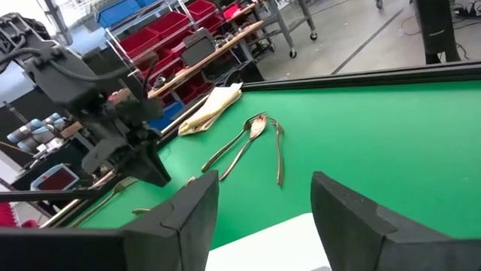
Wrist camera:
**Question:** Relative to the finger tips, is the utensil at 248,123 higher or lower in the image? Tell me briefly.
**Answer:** The utensil at 248,123 is higher in the image.

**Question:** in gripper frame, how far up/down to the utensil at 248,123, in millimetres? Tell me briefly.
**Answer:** Shift 97 millimetres down.

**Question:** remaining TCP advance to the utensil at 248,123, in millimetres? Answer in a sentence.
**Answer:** Measured along the approach axis, the fingertips are short of the utensil at 248,123 by 389 millimetres.

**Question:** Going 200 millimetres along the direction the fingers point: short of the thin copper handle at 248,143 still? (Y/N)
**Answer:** Y

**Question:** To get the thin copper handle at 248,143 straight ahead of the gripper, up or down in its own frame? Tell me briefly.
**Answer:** Shift down.

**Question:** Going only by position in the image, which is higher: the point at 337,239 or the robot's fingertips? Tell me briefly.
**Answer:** The robot's fingertips are higher in the image.

